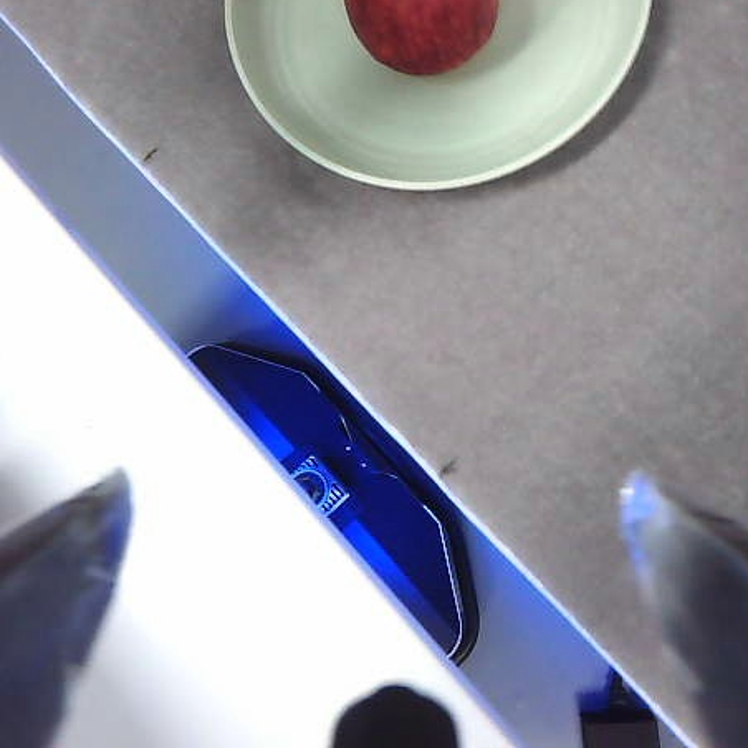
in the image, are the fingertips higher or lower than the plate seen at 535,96 lower
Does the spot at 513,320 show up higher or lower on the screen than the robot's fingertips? higher
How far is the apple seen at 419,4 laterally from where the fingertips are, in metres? right by 0.015 metres
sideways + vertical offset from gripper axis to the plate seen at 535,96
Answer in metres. right by 0.073 metres; up by 0.055 metres
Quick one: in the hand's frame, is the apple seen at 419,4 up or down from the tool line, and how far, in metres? up by 0.093 metres
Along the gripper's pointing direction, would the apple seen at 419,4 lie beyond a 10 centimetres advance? yes
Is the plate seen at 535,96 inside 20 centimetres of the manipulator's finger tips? no
